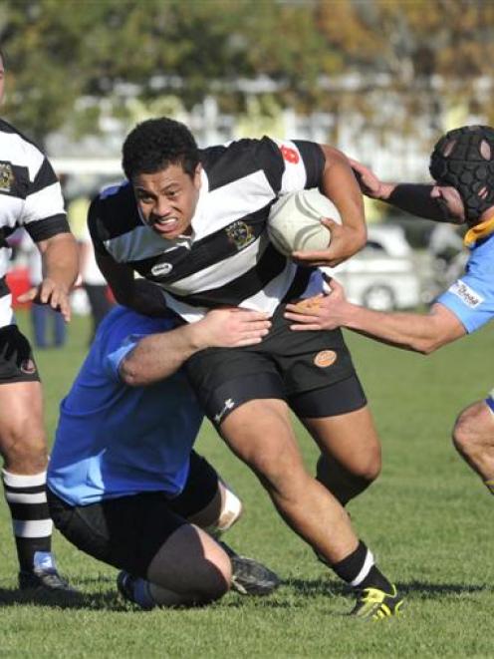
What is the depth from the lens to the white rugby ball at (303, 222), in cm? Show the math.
Edge pixels: (267, 222), (341, 222)
Actual size across the view ≈ 29.0 cm
Size in the image = 341 - 267 = 74 px
Focal length ≈ 3330 px
Depth = focal length · actual size / size in the image = 3330 · 29.0 / 74 = 1305.0 cm
